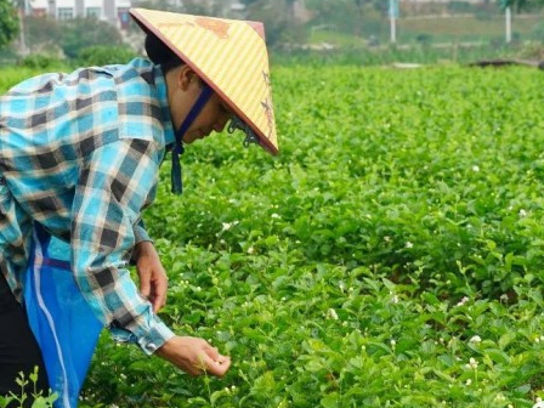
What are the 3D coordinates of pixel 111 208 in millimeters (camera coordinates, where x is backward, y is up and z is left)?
(-3346, -11, 420)

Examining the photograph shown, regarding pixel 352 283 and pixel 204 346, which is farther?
pixel 352 283

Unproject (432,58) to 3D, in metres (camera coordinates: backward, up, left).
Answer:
(-46.73, 5.25, -5.82)

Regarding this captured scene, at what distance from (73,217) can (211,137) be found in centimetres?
729

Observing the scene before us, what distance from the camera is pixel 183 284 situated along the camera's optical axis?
497 cm

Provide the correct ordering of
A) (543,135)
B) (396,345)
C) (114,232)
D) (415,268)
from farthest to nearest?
1. (543,135)
2. (415,268)
3. (396,345)
4. (114,232)

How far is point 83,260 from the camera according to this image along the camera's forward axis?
3355 mm

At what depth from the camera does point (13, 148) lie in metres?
3.55

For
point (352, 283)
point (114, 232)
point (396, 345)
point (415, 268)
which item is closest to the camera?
point (114, 232)

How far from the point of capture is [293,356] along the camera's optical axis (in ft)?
13.2

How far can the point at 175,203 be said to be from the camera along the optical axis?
7.23 metres

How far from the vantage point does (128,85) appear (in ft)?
11.4

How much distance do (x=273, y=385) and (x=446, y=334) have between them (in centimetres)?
95

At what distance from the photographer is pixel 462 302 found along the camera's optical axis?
5.14 meters

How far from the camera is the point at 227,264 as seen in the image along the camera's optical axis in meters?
5.27

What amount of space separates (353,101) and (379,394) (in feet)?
40.0

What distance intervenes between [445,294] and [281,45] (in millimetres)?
53047

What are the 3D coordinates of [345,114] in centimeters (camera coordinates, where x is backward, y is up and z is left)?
(-1323, 92, -75)

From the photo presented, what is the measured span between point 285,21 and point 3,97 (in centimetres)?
6021

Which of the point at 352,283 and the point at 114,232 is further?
the point at 352,283

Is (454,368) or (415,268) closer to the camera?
(454,368)

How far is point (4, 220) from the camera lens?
365cm

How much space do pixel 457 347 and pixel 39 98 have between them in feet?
4.99
